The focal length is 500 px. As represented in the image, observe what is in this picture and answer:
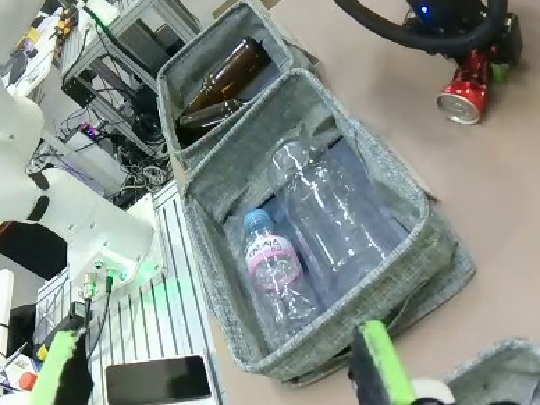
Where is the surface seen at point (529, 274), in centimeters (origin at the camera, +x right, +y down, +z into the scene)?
(23.2, 6.4, 40.4)

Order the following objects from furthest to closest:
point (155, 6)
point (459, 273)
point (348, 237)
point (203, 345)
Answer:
1. point (155, 6)
2. point (203, 345)
3. point (348, 237)
4. point (459, 273)

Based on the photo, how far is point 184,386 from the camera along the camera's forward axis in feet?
2.268

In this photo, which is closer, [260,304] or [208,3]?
[260,304]

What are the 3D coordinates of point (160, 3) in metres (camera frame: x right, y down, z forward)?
(-0.483, -0.909, 2.125)

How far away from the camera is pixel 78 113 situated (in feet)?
7.667

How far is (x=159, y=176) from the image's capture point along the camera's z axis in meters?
2.422

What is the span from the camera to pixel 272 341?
50.9 cm

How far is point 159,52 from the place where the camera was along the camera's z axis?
2522 millimetres

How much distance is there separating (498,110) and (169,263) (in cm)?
64.9

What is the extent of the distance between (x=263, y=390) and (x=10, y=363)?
2.219 feet

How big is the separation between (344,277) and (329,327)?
117 mm

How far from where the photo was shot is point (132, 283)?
36.67 inches

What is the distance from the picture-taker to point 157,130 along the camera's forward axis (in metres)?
2.506

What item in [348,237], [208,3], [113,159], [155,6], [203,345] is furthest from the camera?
[208,3]

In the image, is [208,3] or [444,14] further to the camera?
[208,3]

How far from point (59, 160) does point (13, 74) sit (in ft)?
2.341

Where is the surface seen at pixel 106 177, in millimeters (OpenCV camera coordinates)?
(-811, -124, 2401)

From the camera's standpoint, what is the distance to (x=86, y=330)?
936 millimetres

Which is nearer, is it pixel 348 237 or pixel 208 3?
pixel 348 237

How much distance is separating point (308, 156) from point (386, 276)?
0.896ft

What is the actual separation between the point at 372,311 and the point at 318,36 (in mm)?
535

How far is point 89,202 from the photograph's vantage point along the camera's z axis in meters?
0.901
